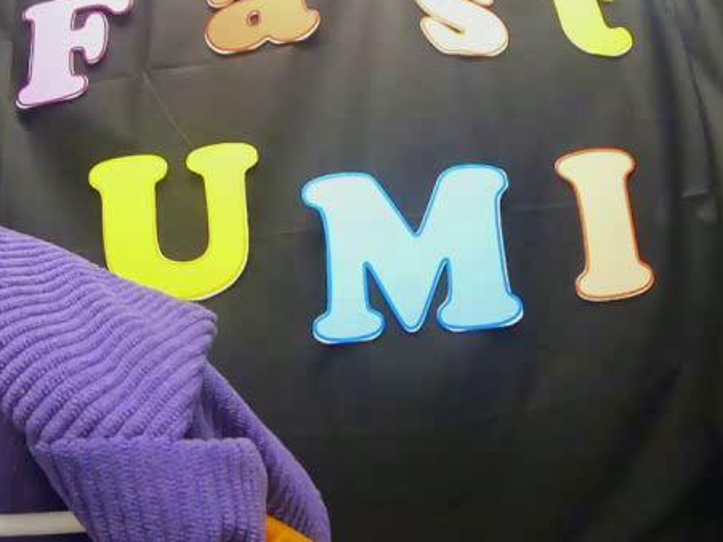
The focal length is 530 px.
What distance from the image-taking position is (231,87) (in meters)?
0.860

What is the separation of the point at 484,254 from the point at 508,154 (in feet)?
0.673

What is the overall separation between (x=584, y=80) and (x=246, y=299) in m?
0.797

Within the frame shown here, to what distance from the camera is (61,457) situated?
0.075 meters

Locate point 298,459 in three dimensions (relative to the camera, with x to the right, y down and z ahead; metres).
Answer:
(-0.093, 0.367, 0.825)

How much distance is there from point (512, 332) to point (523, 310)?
1.82 inches

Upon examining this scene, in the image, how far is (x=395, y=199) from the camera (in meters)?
0.854

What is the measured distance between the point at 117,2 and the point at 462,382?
1.062 m

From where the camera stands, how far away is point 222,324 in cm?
83.1

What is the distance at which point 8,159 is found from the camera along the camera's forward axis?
804 millimetres

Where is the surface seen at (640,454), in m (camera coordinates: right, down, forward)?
(0.592, 0.399, 0.868)

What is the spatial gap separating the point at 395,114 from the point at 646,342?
659 millimetres

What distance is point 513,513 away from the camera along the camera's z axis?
0.864 metres

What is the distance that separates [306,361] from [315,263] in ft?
0.604

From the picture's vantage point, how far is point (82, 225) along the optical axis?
0.821 m

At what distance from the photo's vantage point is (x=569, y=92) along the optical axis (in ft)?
2.876

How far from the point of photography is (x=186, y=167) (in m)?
0.845

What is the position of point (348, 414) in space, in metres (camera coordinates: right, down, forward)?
(-0.013, 0.271, 0.833)
